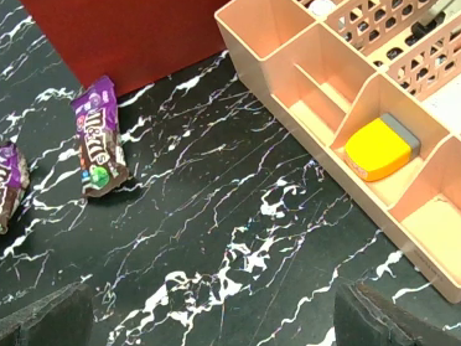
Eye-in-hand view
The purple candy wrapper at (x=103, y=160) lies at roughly 508 millimeters from the camera.
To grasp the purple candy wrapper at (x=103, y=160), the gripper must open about 43 millimeters.
